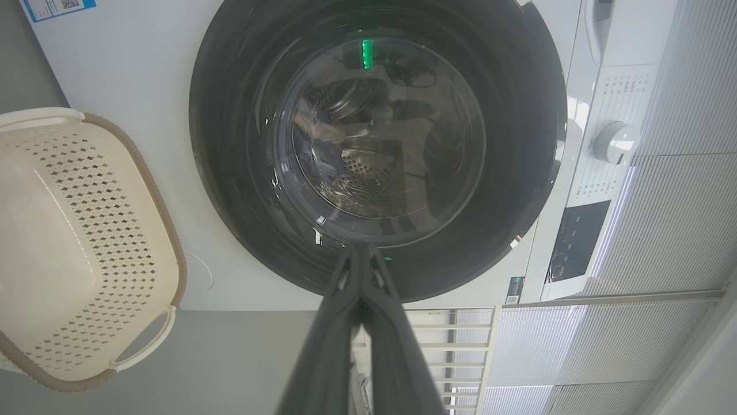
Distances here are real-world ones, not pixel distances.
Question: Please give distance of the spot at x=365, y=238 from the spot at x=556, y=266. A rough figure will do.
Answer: Approximately 31 cm.

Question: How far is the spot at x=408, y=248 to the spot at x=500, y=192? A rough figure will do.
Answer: Approximately 15 cm.

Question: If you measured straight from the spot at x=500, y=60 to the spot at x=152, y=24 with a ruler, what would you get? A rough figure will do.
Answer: Approximately 40 cm.

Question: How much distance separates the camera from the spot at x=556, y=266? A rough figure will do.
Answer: Approximately 44 cm.

